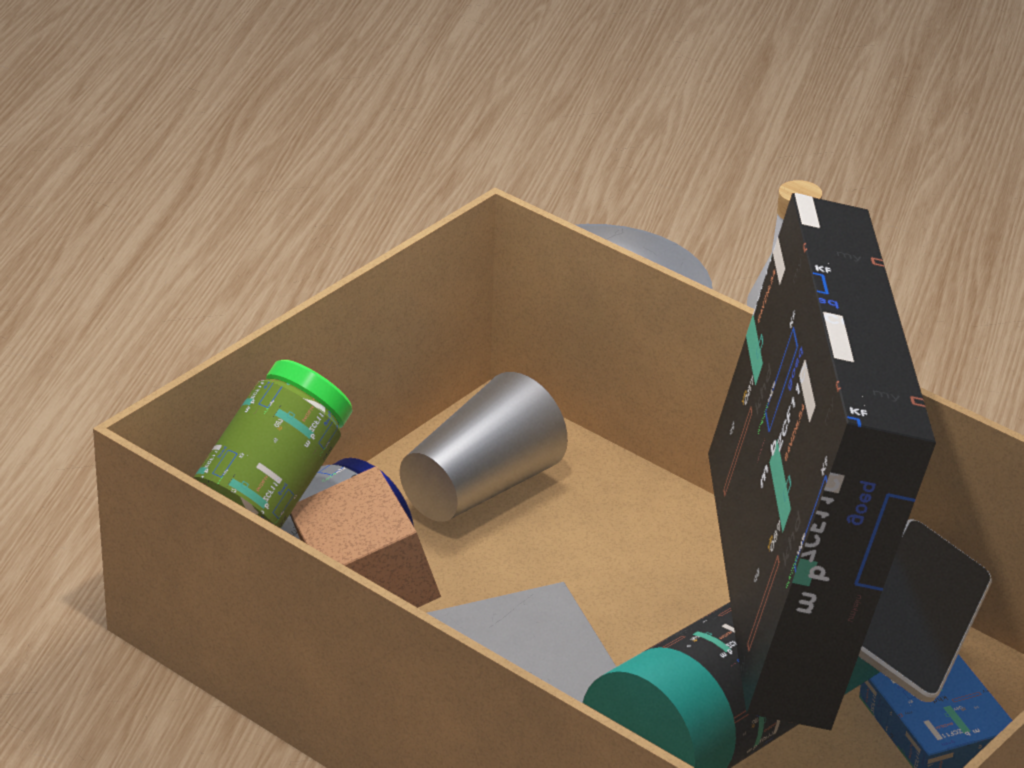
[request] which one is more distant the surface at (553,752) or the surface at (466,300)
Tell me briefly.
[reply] Probably the surface at (466,300).
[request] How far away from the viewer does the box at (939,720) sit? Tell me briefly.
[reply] Close to 186 cm.
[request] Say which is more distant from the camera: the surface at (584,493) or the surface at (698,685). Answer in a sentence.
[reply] My answer is the surface at (584,493).
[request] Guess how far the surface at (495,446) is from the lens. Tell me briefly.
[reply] Close to 202 cm.
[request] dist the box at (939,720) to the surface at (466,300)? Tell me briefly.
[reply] Around 50 cm.
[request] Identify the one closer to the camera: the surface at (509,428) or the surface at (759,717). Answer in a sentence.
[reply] Pretty sure it's the surface at (759,717).
